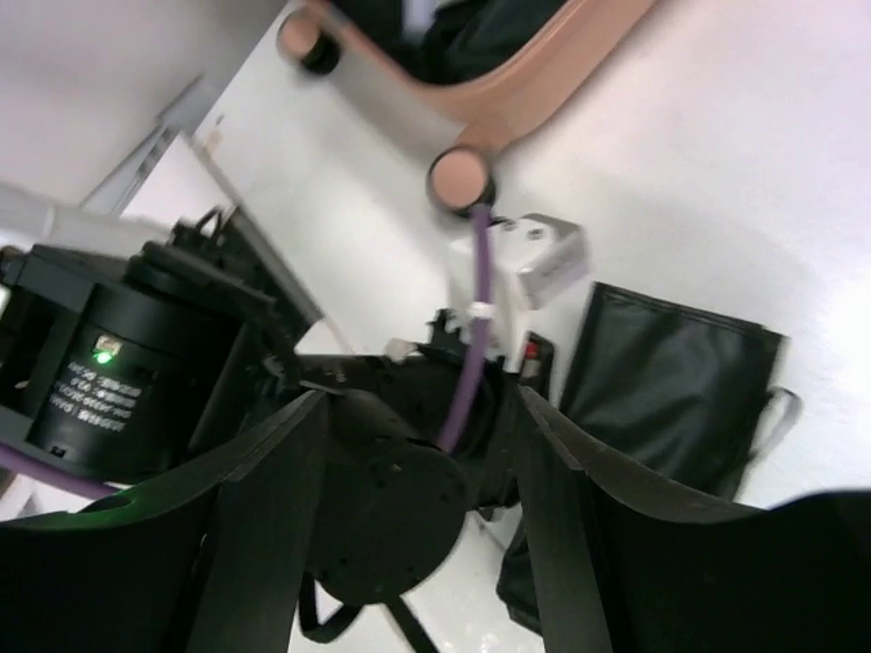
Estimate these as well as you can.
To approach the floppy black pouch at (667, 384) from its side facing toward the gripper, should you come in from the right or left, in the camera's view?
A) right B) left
B
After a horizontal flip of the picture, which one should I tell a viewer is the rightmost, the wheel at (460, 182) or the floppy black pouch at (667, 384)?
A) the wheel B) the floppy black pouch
A
